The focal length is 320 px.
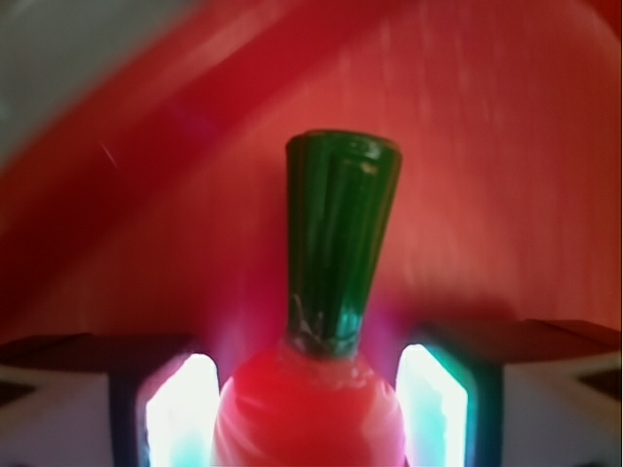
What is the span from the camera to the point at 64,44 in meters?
0.081

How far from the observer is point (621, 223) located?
3.45 inches

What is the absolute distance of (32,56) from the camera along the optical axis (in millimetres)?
81

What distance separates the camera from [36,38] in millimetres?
81
